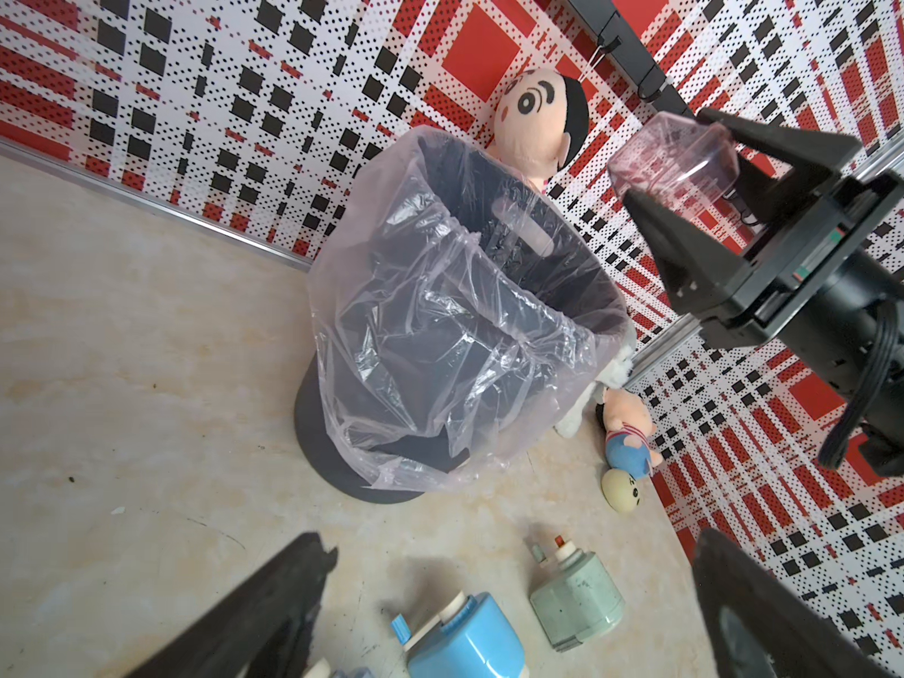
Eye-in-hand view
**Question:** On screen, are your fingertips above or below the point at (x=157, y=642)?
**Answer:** Above.

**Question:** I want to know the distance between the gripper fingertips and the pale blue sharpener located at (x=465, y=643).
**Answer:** 26.2 centimetres.

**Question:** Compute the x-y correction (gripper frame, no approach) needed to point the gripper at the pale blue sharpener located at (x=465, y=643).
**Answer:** Left 3.2 centimetres, down 24.1 centimetres.

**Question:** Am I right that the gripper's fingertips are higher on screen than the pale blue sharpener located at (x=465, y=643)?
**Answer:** Yes.

